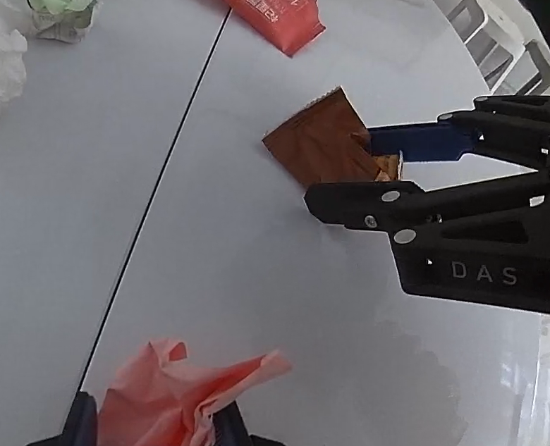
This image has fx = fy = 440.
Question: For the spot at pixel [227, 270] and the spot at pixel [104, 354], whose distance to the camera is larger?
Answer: spot at pixel [227, 270]

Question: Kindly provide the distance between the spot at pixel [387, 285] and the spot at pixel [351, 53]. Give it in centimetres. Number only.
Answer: 16.1

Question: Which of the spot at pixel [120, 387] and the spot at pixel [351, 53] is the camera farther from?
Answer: spot at pixel [351, 53]

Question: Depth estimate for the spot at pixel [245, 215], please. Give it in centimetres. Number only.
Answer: 18.6

